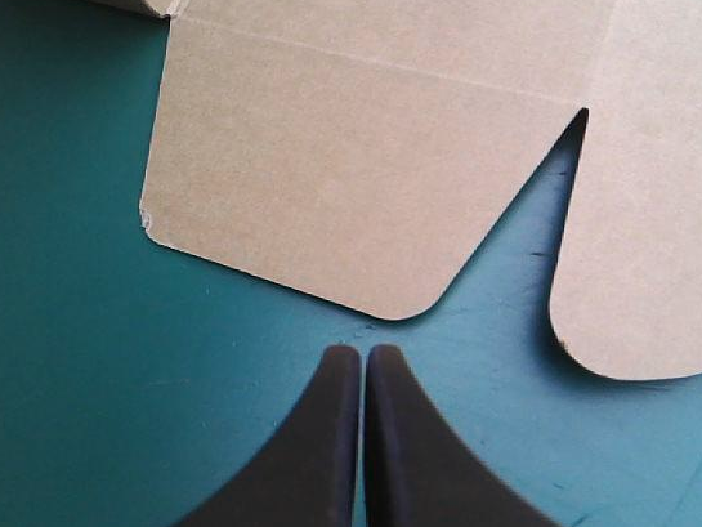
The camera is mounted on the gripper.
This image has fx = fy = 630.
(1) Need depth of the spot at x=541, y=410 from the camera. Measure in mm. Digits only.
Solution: 211
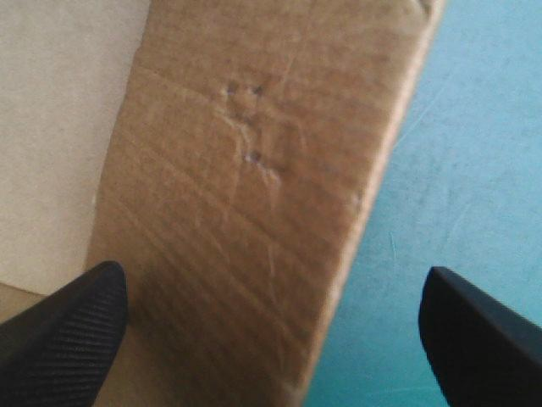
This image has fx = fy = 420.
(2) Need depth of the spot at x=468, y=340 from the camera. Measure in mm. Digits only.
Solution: 97
